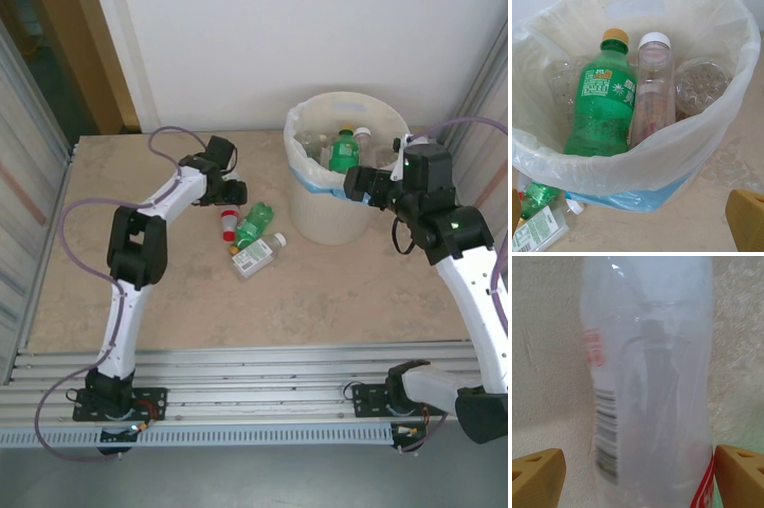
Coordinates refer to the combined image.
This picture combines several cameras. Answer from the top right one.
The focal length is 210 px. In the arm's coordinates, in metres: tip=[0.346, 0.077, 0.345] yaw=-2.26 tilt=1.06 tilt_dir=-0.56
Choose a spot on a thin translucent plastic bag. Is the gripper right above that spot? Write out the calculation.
Thin translucent plastic bag: at (627, 167)
Going straight down, the gripper lands at: (666, 243)
Gap right in the picture: about -0.006 m
Gap up in the picture: about 0.030 m
Picture right, in the arm's axes = (cos(yaw), sin(yaw)) = (cos(-2.26), sin(-2.26)) = (-0.636, -0.772)
Picture up, in the arm's axes = (-sin(yaw), cos(yaw)) = (0.772, -0.636)
Move = gap right * picture right + gap up * picture up = -0.006 * (-0.636, -0.772) + 0.030 * (0.772, -0.636) = (0.027, -0.014) m
Target = tip + move = (0.346, 0.077) + (0.027, -0.014) = (0.373, 0.063) m
Length of the move = sqrt(0.027^2 + (-0.014)^2) = 0.030 m
Lined up (within 0.02 m)? 0.030 >= 0.02, so no
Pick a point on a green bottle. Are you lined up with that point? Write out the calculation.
Green bottle: at (599, 104)
Going straight down, the gripper lands at: (666, 243)
Gap right in the picture: about -0.033 m
Gap up in the picture: about 0.096 m
Picture right, in the arm's axes = (cos(yaw), sin(yaw)) = (cos(-2.26), sin(-2.26)) = (-0.636, -0.772)
Picture up, in the arm's axes = (-sin(yaw), cos(yaw)) = (0.772, -0.636)
Move = gap right * picture right + gap up * picture up = -0.033 * (-0.636, -0.772) + 0.096 * (0.772, -0.636) = (0.095, -0.036) m
Target = tip + move = (0.346, 0.077) + (0.095, -0.036) = (0.441, 0.041) m
Length of the move = sqrt(0.095^2 + (-0.036)^2) = 0.102 m
Lined up (within 0.02 m)? 0.102 >= 0.02, so no
